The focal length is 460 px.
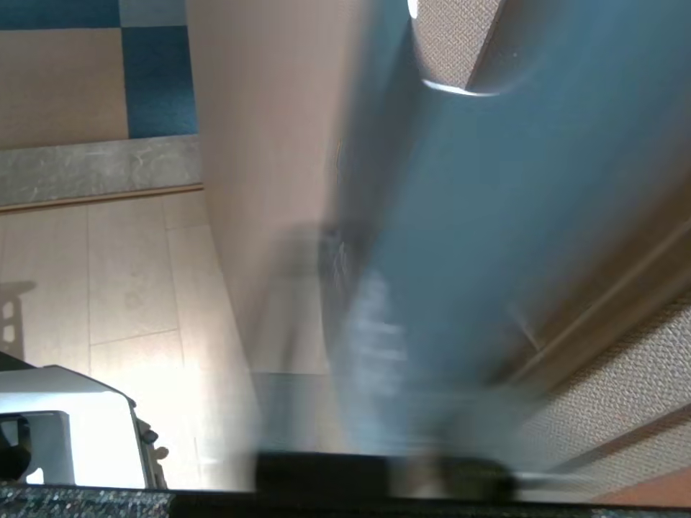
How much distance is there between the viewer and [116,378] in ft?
3.110

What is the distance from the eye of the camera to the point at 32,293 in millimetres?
1012

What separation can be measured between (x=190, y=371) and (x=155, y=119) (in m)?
0.829

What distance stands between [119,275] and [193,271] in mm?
172

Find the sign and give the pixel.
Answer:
[488, 216]

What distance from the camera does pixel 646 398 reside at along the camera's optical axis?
0.397 ft

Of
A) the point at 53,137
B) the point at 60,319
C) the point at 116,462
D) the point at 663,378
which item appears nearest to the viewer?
the point at 663,378

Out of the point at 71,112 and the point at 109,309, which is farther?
the point at 71,112

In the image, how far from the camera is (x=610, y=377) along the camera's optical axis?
0.415 feet

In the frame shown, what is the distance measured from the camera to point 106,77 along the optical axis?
1.478 metres

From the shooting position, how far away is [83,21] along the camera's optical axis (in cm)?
163.2

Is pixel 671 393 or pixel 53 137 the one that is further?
pixel 53 137

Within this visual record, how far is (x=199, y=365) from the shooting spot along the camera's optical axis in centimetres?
100.6

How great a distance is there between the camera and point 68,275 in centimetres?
105.4

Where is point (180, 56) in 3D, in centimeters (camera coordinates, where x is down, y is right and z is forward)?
(-71.4, -58.3, 160.9)

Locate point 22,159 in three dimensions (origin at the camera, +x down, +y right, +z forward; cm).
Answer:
(-27.0, -87.2, 120.4)

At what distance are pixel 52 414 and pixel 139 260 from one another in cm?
50.9
